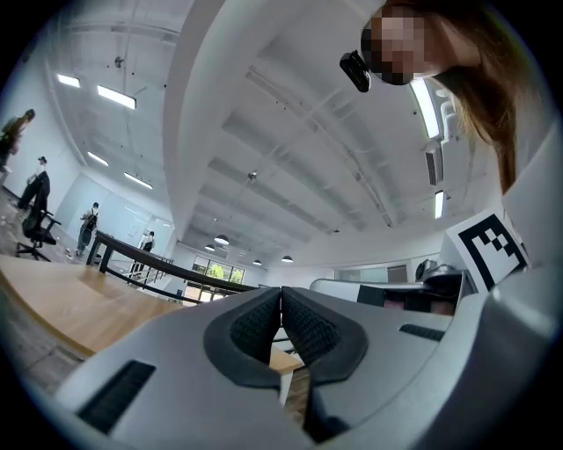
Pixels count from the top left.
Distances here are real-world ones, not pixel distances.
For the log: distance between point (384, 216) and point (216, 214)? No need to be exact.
Around 22 ft.
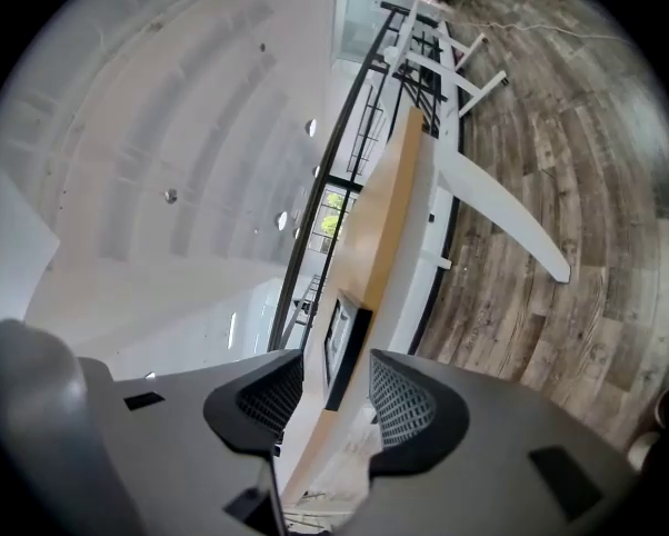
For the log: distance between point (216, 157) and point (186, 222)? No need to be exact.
Around 5 ft.
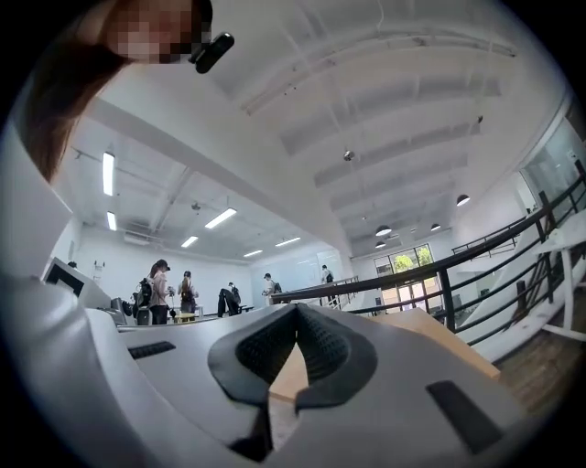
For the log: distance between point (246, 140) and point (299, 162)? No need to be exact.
Around 6 ft.
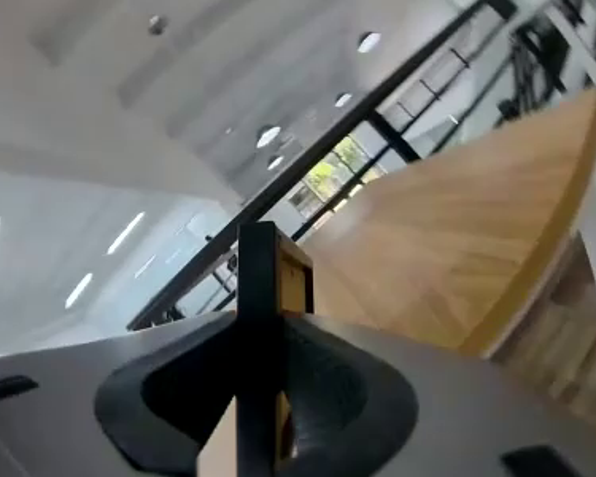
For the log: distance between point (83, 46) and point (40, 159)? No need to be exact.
Around 6 ft.
